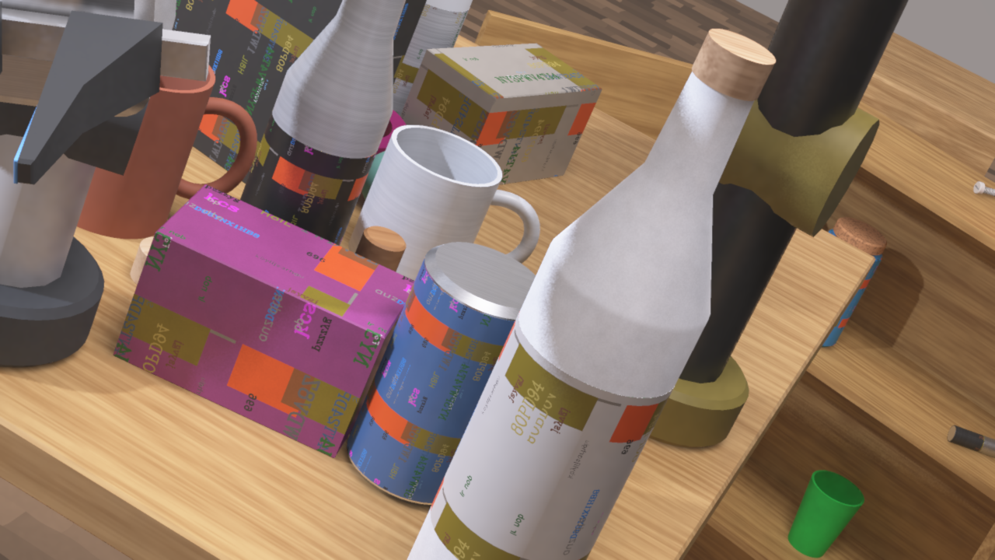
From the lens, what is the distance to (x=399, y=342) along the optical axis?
919 mm

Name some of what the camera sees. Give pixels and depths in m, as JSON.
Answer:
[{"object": "bottle", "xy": [598, 340], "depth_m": 0.787}, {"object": "mug", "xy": [437, 197], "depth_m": 1.111}]

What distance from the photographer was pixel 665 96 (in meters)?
2.236

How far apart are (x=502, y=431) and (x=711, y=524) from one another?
5.259ft

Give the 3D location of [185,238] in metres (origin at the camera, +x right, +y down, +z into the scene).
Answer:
(-0.155, -0.021, 0.929)

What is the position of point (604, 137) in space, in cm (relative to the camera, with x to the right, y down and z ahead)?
(8.5, -11.4, 149.5)

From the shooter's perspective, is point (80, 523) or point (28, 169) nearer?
point (28, 169)

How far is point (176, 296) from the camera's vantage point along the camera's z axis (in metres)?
0.935

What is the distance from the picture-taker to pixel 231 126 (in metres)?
1.177

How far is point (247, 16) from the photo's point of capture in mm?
1153

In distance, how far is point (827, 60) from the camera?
991 millimetres

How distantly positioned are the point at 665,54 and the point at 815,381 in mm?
2499

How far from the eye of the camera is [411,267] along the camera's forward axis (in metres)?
1.132

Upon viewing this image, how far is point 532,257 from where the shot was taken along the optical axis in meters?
1.251

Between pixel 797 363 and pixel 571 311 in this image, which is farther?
pixel 797 363

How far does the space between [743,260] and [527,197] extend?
0.299 metres

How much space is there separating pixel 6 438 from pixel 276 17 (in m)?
0.366
